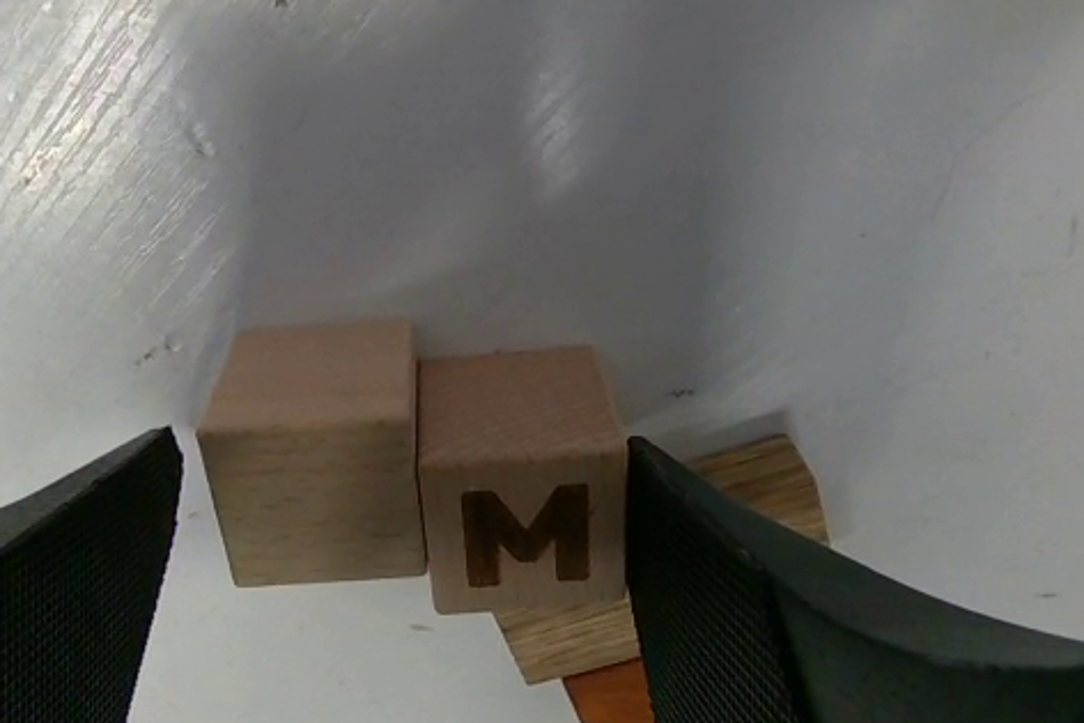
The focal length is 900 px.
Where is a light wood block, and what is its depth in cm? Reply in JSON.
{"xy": [306, 437], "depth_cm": 12.3}
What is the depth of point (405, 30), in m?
0.13
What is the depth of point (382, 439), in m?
0.12
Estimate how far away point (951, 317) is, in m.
0.15
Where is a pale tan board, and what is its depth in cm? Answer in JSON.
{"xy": [765, 473], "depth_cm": 15.4}
